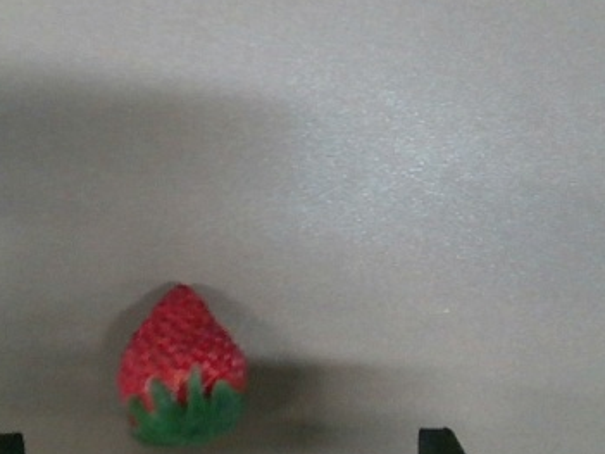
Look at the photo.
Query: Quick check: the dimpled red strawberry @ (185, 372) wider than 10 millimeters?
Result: Yep
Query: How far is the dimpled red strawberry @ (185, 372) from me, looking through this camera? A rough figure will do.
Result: About 16 centimeters
